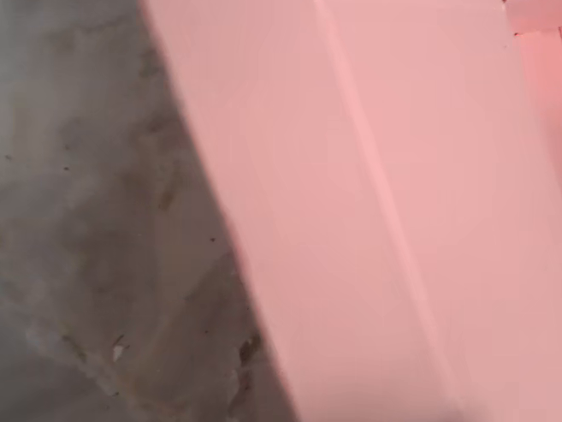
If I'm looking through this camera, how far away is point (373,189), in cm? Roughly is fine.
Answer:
The z-distance from the camera to point (373,189) is 10 centimetres.
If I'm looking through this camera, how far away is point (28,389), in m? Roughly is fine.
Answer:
The distance from the camera to point (28,389) is 0.13 metres.
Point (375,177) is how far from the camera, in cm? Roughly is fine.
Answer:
From the lens, point (375,177) is about 11 centimetres away.
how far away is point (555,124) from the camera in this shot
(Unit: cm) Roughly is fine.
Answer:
Point (555,124) is at a depth of 25 centimetres.
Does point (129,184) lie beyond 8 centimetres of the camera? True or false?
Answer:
true
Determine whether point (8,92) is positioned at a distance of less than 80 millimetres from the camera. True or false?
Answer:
false
